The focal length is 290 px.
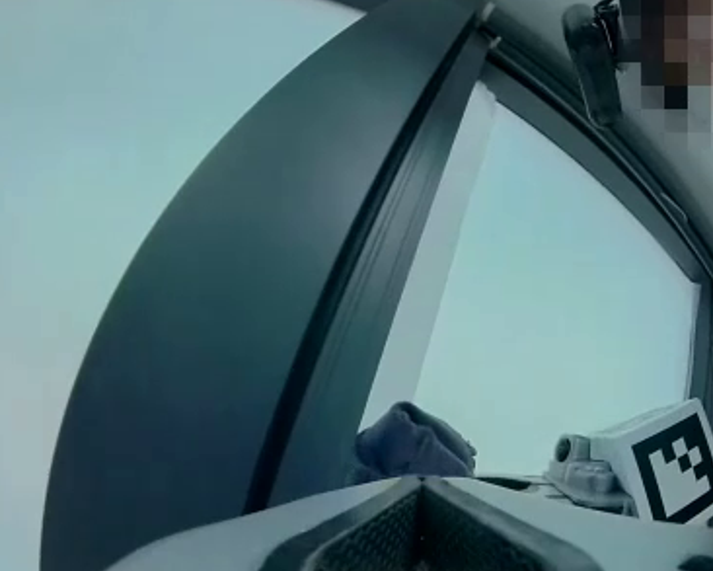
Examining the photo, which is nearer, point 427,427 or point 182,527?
point 182,527

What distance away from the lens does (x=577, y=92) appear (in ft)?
1.075

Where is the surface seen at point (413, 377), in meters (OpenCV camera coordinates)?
(0.062, 0.101, 0.307)

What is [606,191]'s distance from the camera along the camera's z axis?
447 mm

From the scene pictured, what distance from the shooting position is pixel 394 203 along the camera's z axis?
0.176 m

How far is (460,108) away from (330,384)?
25.6 cm

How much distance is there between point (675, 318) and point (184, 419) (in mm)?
840

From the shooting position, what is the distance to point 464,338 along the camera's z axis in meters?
0.328

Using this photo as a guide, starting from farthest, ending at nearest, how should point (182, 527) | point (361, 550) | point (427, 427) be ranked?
1. point (427, 427)
2. point (182, 527)
3. point (361, 550)

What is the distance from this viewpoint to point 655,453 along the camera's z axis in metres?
0.081

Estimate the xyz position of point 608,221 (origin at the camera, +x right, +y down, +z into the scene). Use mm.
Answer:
(462, -142, 431)

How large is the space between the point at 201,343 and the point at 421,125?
20.5cm

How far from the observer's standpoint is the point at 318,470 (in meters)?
0.117

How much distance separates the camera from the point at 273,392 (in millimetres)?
104

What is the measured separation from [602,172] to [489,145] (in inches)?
9.82

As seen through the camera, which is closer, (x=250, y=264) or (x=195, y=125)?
(x=250, y=264)

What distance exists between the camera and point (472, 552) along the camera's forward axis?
5.8cm

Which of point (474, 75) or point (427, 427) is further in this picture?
point (474, 75)

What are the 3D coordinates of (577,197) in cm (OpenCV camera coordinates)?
(37.5, -17.0, 42.3)

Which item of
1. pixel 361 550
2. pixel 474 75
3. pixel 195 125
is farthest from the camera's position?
pixel 195 125

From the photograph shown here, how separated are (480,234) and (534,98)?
268 millimetres

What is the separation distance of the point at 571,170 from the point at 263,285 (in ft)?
1.852

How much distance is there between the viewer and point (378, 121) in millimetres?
164
